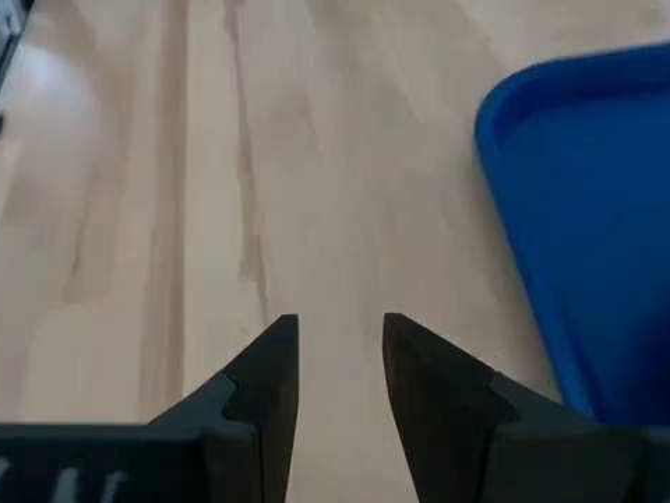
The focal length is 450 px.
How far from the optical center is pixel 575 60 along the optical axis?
0.29 meters

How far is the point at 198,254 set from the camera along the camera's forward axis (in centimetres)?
25.9

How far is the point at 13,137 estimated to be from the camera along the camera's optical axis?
340 mm

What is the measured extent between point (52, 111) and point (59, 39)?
0.11 meters

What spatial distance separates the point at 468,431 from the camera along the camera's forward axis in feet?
0.22

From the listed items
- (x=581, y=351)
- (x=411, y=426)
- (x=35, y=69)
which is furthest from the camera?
(x=35, y=69)

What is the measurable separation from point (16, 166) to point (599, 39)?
42.9 centimetres

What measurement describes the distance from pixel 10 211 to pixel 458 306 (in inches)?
11.80

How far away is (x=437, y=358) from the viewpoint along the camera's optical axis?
81 millimetres

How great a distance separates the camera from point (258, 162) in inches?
11.58

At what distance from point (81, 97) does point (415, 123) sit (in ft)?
0.90

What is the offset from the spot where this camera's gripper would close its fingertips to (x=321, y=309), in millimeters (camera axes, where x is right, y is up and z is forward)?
(-8, -11, 123)

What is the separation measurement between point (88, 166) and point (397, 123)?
0.22 metres

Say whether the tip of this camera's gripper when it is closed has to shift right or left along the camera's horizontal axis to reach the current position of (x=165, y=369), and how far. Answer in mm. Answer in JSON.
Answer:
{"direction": "left", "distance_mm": 87}

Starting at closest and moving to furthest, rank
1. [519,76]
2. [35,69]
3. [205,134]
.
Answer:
[519,76], [205,134], [35,69]

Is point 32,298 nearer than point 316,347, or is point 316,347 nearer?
point 316,347

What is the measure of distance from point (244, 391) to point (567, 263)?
0.699 feet

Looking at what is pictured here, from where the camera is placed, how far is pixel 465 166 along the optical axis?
275 mm

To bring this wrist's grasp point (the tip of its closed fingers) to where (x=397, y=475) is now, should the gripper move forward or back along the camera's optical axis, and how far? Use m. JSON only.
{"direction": "forward", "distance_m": 0.079}

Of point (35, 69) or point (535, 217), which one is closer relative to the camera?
point (535, 217)

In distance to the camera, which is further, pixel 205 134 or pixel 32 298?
pixel 205 134

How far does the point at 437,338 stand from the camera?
92 millimetres

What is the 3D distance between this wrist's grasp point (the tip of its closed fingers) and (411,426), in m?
0.03

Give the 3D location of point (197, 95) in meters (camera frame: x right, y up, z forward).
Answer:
(-0.107, 0.120, 0.340)

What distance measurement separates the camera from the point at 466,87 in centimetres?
31.3

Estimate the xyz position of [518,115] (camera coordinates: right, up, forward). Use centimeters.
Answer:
(11.1, 8.3, 28.6)

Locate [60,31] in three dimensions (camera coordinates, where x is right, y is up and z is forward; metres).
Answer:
(-0.272, 0.218, 0.422)
